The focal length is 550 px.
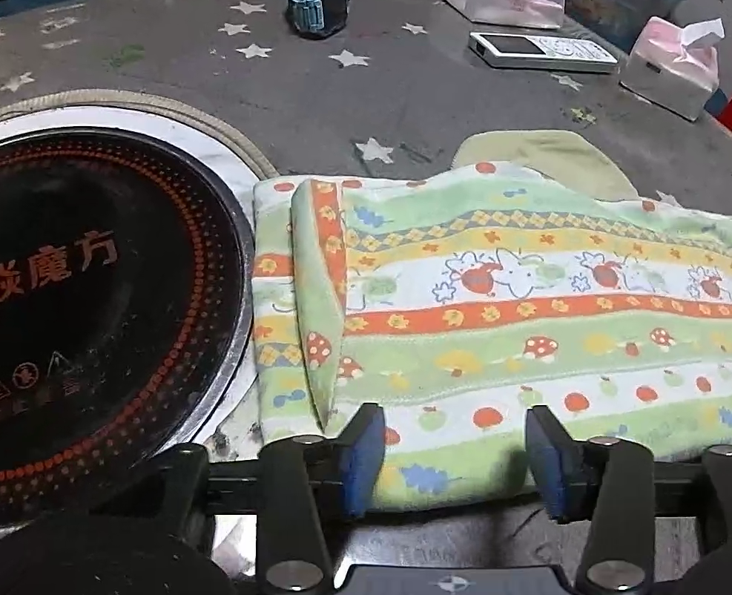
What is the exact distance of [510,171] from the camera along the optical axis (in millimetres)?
258

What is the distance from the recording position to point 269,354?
0.20m

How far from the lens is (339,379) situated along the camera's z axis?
18.3 cm

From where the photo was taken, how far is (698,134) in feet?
1.39

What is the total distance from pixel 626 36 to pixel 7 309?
1.82 meters

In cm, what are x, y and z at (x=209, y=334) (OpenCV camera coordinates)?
(-6.3, 1.5, 21.5)

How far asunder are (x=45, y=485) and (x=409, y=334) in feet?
0.48

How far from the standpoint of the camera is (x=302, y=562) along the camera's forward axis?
0.07 m

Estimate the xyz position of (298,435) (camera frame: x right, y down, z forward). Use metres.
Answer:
(-0.023, 0.046, 0.180)

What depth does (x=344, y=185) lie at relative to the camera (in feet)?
0.84

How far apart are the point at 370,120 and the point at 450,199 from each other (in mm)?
110

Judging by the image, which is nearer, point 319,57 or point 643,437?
point 643,437

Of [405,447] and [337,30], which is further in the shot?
[337,30]

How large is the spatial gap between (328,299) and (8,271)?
15.4 cm

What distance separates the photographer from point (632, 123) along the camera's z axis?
1.315 ft

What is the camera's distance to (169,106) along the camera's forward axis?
0.31 metres

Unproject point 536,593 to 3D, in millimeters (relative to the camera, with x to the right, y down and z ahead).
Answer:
(19, 35, 56)

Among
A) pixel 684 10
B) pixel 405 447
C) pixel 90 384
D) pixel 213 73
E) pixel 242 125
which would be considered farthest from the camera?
pixel 684 10

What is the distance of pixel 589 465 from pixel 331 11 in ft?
1.29

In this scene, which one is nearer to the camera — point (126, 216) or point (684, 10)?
point (126, 216)

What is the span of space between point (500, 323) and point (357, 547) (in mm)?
100

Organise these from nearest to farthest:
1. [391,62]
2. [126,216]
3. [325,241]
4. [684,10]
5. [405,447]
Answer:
[405,447], [325,241], [126,216], [391,62], [684,10]

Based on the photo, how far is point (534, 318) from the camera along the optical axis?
21.2cm
